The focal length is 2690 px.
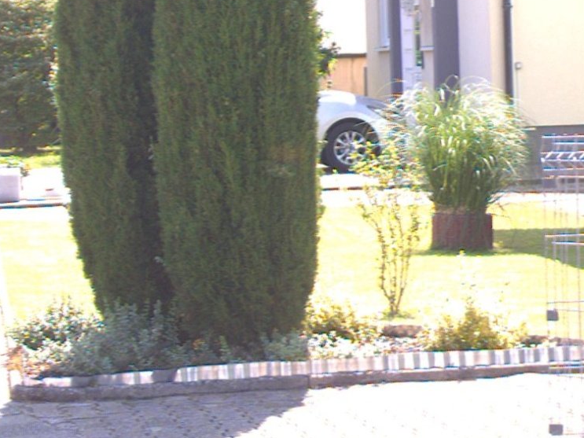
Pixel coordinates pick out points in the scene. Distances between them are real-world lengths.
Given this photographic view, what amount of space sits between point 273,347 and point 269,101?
3.76ft

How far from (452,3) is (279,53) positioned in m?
24.7

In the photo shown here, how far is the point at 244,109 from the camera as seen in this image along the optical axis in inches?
485

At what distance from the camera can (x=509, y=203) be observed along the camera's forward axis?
20573 mm

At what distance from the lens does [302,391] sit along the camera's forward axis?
39.9 feet

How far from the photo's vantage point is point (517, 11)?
33.3 m

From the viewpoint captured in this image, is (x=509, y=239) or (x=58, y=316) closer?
(x=58, y=316)

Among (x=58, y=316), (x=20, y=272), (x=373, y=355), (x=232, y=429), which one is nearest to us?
(x=232, y=429)

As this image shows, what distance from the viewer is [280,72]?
12.3 m

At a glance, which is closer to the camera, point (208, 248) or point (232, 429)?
point (232, 429)

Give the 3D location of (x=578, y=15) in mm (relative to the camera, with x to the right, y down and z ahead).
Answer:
(3547, -2502, 33226)

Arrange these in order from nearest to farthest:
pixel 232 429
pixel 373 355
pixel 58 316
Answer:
pixel 232 429 < pixel 373 355 < pixel 58 316

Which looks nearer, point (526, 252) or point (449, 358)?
point (449, 358)

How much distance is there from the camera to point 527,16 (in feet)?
109

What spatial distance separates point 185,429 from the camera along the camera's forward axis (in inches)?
448

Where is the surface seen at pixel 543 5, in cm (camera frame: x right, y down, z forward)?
(311, -261, 3314)

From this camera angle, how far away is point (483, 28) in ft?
116

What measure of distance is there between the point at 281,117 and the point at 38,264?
821 cm

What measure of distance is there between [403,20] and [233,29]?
101 feet

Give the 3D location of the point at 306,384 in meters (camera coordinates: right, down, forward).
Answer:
(0.07, 0.74, 12.18)

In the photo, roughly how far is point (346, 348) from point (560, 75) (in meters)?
21.1

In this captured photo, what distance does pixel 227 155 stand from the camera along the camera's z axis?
1235 cm

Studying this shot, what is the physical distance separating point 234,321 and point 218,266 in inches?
10.5
